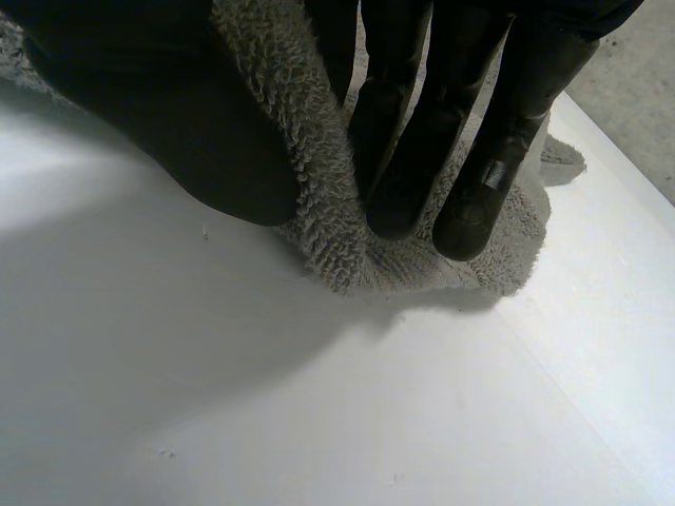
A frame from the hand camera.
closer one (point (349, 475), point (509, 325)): Point (349, 475).
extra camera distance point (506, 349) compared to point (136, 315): 0.070 m.
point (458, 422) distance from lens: 0.138 m.
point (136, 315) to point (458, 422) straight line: 0.105 m.
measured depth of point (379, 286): 0.148 m.
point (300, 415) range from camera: 0.111 m.
